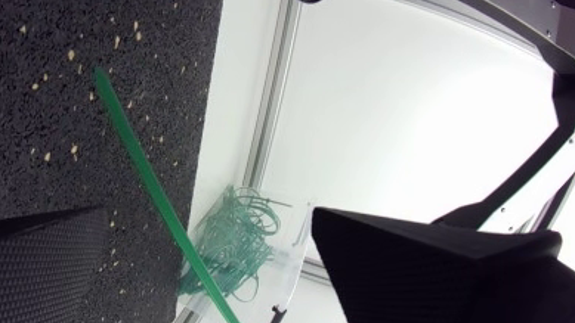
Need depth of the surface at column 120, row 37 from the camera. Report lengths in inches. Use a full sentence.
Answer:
The range from the camera to the surface at column 120, row 37 is 6.8 inches.
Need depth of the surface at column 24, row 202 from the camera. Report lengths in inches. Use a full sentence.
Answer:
The range from the camera to the surface at column 24, row 202 is 5.3 inches.
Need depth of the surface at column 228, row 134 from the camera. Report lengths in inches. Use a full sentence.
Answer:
The range from the camera to the surface at column 228, row 134 is 21.4 inches.
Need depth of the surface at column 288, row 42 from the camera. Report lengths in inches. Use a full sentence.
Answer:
The range from the camera to the surface at column 288, row 42 is 26.0 inches.
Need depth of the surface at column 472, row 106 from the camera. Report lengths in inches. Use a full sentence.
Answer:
The range from the camera to the surface at column 472, row 106 is 26.3 inches.
